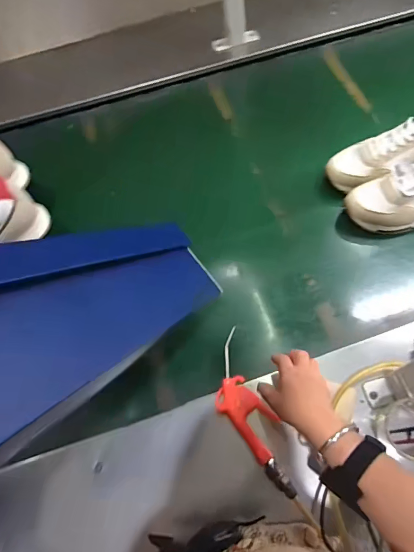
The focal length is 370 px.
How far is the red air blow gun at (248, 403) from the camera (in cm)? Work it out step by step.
Opposite edges: (223, 347), (294, 500)
Real size ≈ 25.8 cm
Size in the image = √((294 - 223)² + (500 - 347)²) = 169 px
Depth = focal length · real size / size in the image = 370 · 25.8 / 169 = 56.5 cm
